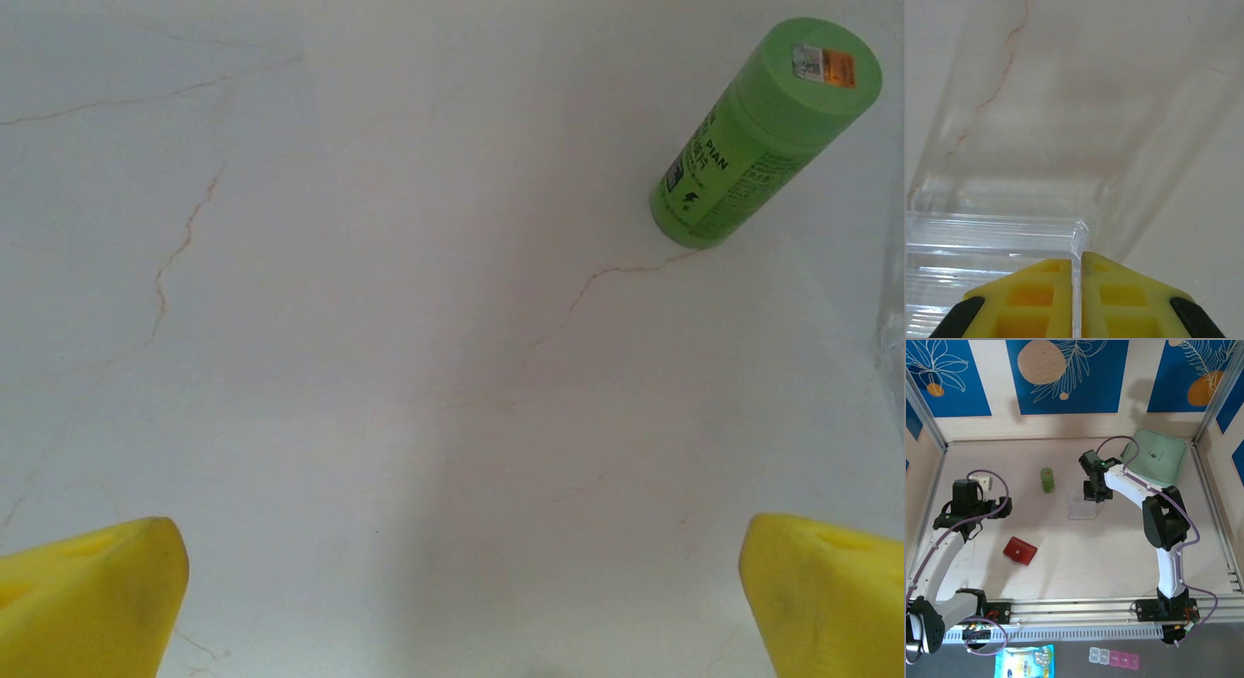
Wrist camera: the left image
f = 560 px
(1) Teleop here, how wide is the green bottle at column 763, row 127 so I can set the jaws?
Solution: 4.7 cm, roughly.
